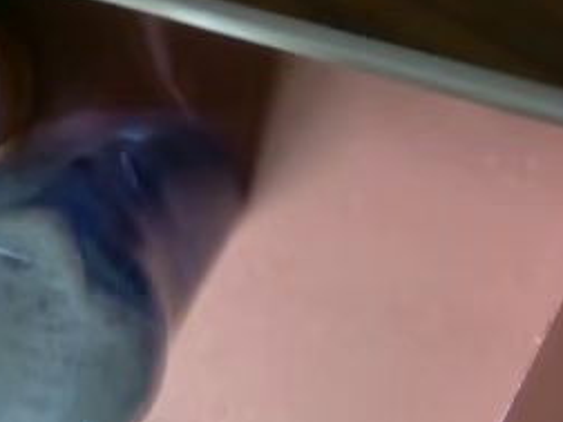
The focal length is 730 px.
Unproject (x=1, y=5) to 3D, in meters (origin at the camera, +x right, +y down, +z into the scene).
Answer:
(-0.071, -0.053, 0.179)

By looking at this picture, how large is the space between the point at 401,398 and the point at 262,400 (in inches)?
1.47

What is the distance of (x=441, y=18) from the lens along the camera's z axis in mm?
177

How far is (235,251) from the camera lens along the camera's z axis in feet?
0.63

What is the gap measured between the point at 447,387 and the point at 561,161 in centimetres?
6.3

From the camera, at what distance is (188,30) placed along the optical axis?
7.06 inches

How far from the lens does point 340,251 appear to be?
19.1cm

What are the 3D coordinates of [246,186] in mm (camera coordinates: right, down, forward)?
(-10, -6, 188)

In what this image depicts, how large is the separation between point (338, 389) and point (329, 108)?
76 millimetres

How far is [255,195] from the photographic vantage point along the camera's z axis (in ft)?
0.62

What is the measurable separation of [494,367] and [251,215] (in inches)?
2.90

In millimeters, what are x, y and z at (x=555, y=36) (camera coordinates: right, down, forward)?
(59, -38, 177)

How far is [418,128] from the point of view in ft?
0.60

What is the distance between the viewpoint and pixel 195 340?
20.1 cm

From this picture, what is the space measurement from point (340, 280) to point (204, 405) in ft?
0.18

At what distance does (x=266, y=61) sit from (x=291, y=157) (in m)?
0.02

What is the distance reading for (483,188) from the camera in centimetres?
18.5

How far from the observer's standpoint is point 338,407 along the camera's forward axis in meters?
0.20
